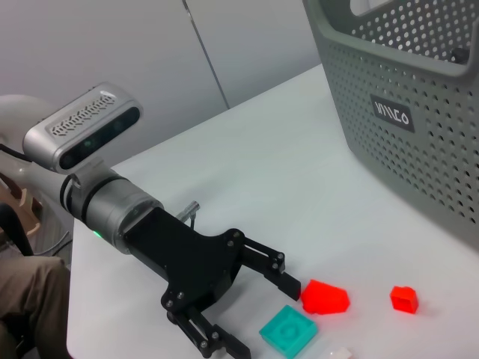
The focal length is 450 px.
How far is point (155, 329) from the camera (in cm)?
41.9
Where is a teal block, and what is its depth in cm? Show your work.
Position in the image: (288, 329)
Edges: (273, 317), (305, 345)
Span in pixels = √((305 - 273)² + (345 - 317)²) = 43 px
Actual span ≈ 3.4 cm
Depth = focal length × actual span / span in pixels = 450 × 3.4 / 43 = 35.6 cm
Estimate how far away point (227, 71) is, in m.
0.853
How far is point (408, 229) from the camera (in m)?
0.405
